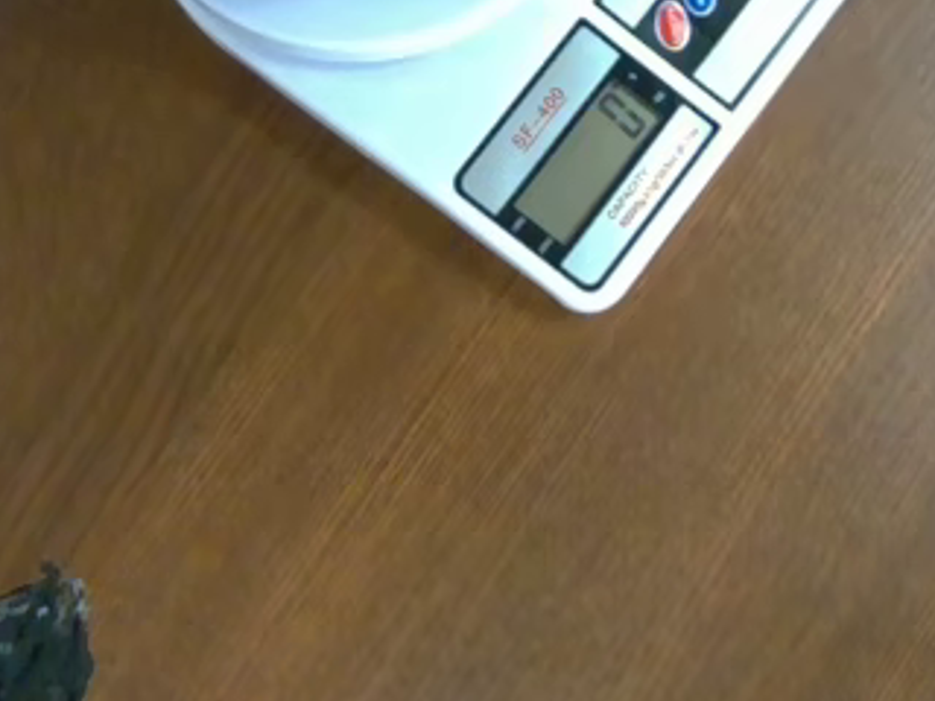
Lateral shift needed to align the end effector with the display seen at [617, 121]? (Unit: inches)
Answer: The left/right displacement of the display seen at [617, 121] relative to the tool tip is 0.9 in to the right.
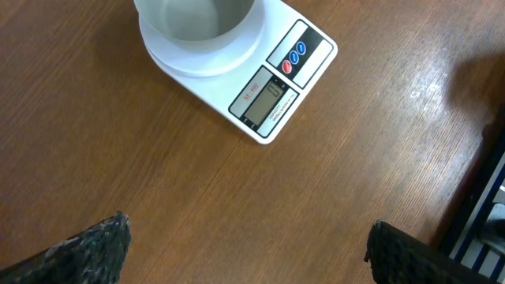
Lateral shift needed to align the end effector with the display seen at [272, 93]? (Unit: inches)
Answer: The left/right displacement of the display seen at [272, 93] relative to the tool tip is 0.9 in to the right.
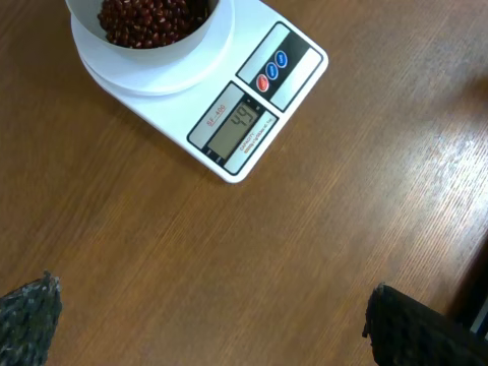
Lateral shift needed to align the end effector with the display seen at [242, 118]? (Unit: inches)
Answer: The left/right displacement of the display seen at [242, 118] relative to the tool tip is 0.8 in to the right.
